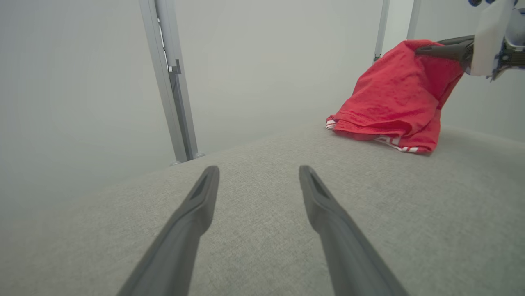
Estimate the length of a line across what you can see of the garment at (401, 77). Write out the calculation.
Physical size ≈ 15.8 cm
Opposite edges: (379, 139), (416, 40)
Size in pixels = √((416 - 379)² + (139 - 40)²) = 106 px
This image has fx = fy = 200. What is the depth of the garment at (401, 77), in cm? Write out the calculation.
Depth = focal length × physical size / size in pixels = 200 × 15.8 / 106 = 29.8 cm
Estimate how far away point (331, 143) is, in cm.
32.9
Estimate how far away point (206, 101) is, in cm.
55.9
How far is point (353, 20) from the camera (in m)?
0.750
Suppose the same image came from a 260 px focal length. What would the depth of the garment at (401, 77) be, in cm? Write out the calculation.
Depth = focal length × physical size / size in pixels = 260 × 15.8 / 106 = 38.8 cm
